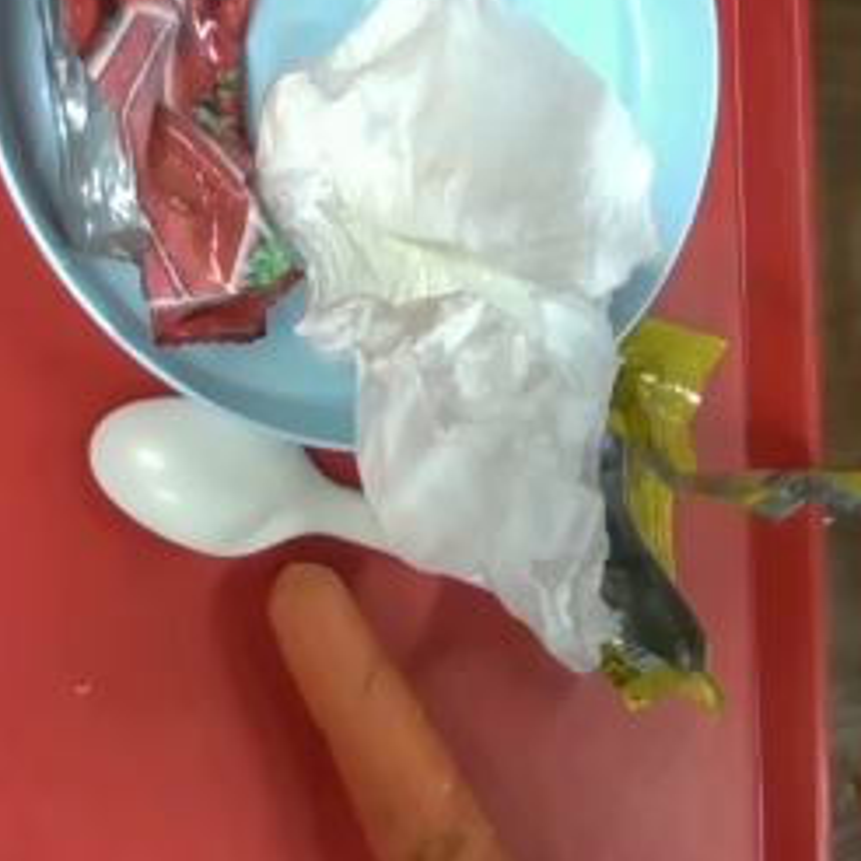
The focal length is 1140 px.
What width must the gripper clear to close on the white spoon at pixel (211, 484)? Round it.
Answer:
1 inch
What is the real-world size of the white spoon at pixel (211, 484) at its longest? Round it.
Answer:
2 inches
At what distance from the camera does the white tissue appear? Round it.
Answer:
9 inches
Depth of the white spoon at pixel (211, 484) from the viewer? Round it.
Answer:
10 inches
